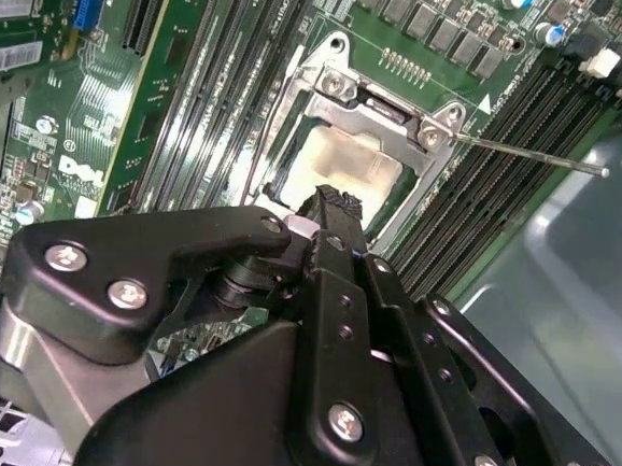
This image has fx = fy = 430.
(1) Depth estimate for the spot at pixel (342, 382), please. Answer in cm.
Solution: 7.0
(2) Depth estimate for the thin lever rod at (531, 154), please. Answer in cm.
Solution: 18.1
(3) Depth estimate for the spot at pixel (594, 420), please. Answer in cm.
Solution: 14.1
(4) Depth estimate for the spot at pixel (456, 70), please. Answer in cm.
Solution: 16.9
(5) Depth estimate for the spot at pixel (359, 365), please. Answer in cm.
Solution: 7.6
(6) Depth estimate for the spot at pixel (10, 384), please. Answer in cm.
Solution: 7.1
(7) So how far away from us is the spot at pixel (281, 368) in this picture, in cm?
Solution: 7.5
